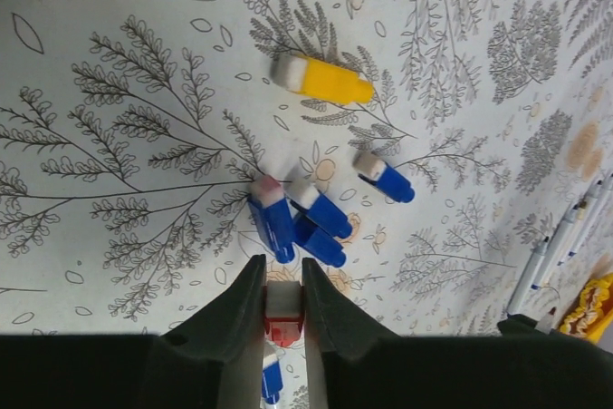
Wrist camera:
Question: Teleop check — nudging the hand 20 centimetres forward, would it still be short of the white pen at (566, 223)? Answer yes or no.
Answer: no

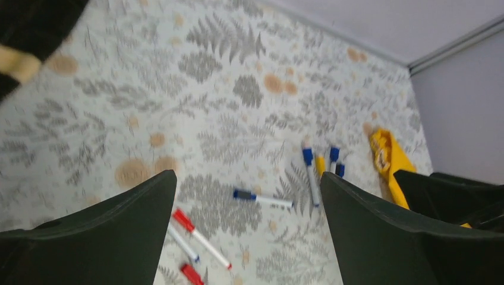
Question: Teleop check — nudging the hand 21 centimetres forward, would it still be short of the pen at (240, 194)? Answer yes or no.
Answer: no

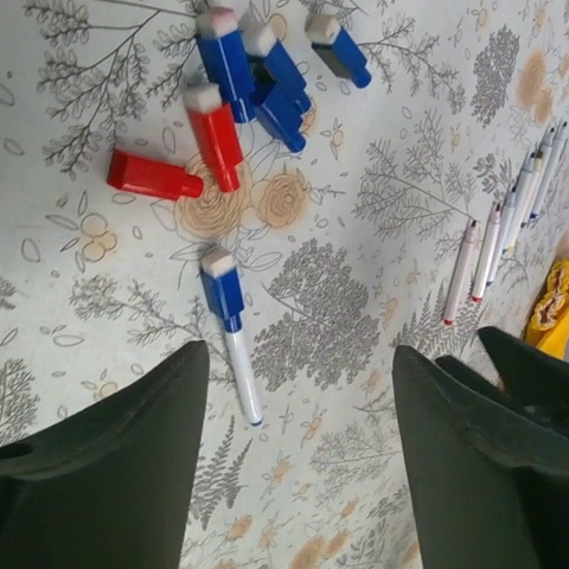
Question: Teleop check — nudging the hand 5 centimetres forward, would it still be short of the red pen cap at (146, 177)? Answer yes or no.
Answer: yes

